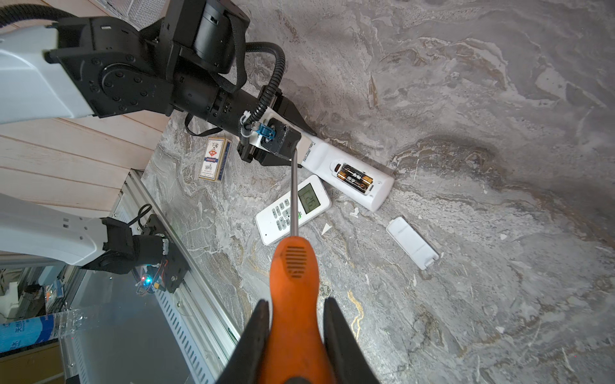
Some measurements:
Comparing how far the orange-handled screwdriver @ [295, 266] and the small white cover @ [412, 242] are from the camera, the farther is the small white cover.
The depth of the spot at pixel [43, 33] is 19 centimetres.
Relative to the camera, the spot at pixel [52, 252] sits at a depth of 31 centimetres.
